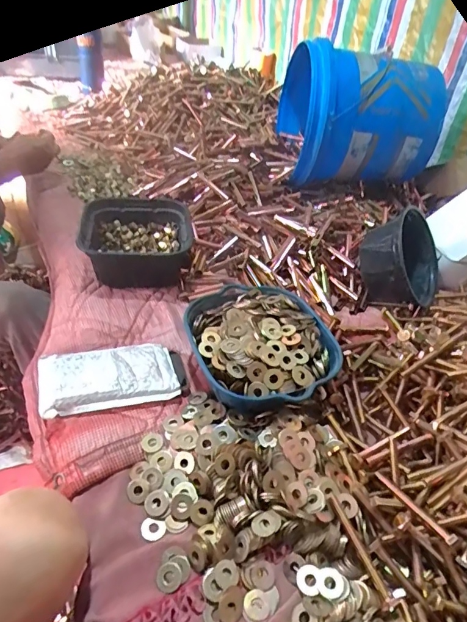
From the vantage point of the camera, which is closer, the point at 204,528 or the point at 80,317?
the point at 204,528

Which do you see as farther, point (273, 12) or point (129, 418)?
point (273, 12)

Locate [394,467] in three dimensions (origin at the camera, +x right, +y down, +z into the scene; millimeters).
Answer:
(180, 175, 491)

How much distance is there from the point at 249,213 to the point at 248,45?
4.643ft

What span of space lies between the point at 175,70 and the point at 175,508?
4.525ft

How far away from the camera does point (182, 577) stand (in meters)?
0.414

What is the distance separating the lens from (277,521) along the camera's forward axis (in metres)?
0.435

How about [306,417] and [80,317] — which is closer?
[306,417]

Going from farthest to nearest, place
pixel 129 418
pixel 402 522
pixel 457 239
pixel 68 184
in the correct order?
pixel 68 184 > pixel 457 239 > pixel 129 418 > pixel 402 522

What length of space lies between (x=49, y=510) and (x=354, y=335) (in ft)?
1.587

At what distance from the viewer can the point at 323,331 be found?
604mm

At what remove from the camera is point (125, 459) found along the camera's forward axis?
1.607ft

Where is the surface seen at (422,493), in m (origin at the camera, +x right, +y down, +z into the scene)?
(0.201, 0.195, 0.468)

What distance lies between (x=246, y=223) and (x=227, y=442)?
46.1cm

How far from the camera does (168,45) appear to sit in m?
2.333

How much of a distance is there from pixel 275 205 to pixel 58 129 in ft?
2.264

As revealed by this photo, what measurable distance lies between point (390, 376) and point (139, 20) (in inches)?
90.46

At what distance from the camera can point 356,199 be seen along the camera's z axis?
3.015 ft

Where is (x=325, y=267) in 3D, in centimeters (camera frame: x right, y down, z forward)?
(16.2, -7.7, 77.5)

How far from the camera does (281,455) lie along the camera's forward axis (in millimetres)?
480

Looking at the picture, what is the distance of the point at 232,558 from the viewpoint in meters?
0.425

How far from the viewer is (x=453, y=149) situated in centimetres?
112.5

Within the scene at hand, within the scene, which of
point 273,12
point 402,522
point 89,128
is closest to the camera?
point 402,522
